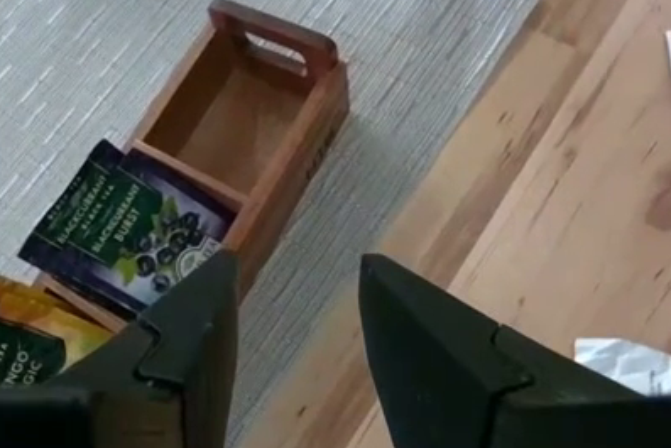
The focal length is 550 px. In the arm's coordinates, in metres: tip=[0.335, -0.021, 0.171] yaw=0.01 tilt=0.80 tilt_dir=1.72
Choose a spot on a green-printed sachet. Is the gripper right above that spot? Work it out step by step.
Green-printed sachet: at (4, 347)
Spot straight below the gripper: (333, 374)
Error right in the picture ~ -0.136 m
Error up in the picture ~ 0.007 m
Picture right, in the arm's axes = (cos(yaw), sin(yaw)) = (cos(0.01), sin(0.01)) = (1.000, 0.010)
Picture up, in the arm's axes = (-sin(yaw), cos(yaw)) = (-0.010, 1.000)
Move = error right * picture right + error up * picture up = -0.136 * (1.000, 0.010) + 0.007 * (-0.010, 1.000) = (-0.136, 0.006) m
Goal = tip + move = (0.335, -0.021) + (-0.136, 0.006) = (0.199, -0.015) m
Length of the move = sqrt((-0.136)**2 + 0.006**2) = 0.136 m
Lined up (within 0.02 m)? 0.136 >= 0.02, so no
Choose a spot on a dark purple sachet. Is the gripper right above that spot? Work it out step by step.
Dark purple sachet: at (124, 222)
Spot straight below the gripper: (333, 374)
Error right in the picture ~ -0.089 m
Error up in the picture ~ 0.062 m
Picture right, in the arm's axes = (cos(yaw), sin(yaw)) = (cos(0.01), sin(0.01)) = (1.000, 0.010)
Picture up, in the arm's axes = (-sin(yaw), cos(yaw)) = (-0.010, 1.000)
Move = error right * picture right + error up * picture up = -0.089 * (1.000, 0.010) + 0.062 * (-0.010, 1.000) = (-0.090, 0.061) m
Goal = tip + move = (0.335, -0.021) + (-0.090, 0.061) = (0.245, 0.040) m
Length of the move = sqrt((-0.090)**2 + 0.061**2) = 0.109 m
Lined up (within 0.02 m)? 0.109 >= 0.02, so no
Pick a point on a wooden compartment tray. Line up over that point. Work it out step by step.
Wooden compartment tray: at (281, 87)
Spot straight below the gripper: (333, 374)
Error right in the picture ~ -0.019 m
Error up in the picture ~ 0.152 m
Picture right, in the arm's axes = (cos(yaw), sin(yaw)) = (cos(0.01), sin(0.01)) = (1.000, 0.010)
Picture up, in the arm's axes = (-sin(yaw), cos(yaw)) = (-0.010, 1.000)
Move = error right * picture right + error up * picture up = -0.019 * (1.000, 0.010) + 0.152 * (-0.010, 1.000) = (-0.021, 0.152) m
Goal = tip + move = (0.335, -0.021) + (-0.021, 0.152) = (0.314, 0.131) m
Length of the move = sqrt((-0.021)**2 + 0.152**2) = 0.153 m
Lined up before the move (within 0.02 m)? 0.153 >= 0.02, so no
